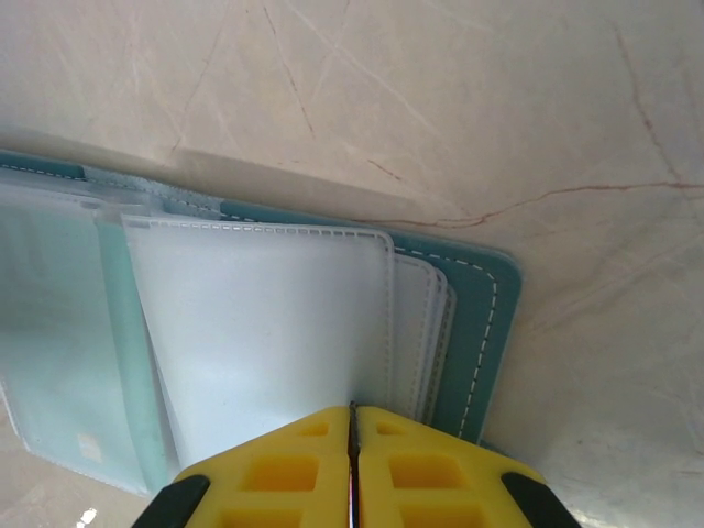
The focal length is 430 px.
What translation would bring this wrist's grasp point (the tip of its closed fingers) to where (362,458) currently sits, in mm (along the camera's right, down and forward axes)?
(1, -5, -25)

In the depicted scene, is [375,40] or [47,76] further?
[47,76]

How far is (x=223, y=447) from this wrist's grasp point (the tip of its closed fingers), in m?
0.038

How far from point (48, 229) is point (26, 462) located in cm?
15.3

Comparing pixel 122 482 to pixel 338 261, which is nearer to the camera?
pixel 338 261

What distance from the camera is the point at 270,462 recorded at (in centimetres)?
7.0

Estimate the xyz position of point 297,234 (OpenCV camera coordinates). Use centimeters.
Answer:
(-0.9, -0.6, 8.0)

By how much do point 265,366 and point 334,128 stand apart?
52 mm

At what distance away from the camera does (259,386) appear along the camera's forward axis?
0.096m

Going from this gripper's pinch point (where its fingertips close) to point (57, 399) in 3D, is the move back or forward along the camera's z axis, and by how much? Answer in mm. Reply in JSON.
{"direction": "forward", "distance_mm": 34}

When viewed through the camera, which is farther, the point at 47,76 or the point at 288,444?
the point at 47,76

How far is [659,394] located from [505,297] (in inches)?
1.15

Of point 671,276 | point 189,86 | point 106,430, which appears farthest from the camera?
point 106,430

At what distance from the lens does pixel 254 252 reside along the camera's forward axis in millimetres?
84

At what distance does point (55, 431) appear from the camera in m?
0.134

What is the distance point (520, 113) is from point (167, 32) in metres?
0.068

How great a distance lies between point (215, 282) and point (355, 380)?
0.115ft

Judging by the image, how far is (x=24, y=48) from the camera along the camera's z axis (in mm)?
100

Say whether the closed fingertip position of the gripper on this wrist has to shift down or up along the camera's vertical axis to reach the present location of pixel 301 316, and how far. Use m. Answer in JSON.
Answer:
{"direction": "up", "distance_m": 0.025}

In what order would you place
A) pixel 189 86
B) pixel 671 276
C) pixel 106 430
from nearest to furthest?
pixel 671 276 → pixel 189 86 → pixel 106 430

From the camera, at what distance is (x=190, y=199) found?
0.300ft

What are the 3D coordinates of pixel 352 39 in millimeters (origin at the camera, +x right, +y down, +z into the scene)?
(1, -37, 70)

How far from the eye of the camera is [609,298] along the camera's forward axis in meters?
0.068

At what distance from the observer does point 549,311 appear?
0.239 feet

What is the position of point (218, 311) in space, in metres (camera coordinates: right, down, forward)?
(-0.027, 0.010, 0.092)

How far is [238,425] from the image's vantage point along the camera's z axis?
0.104 meters
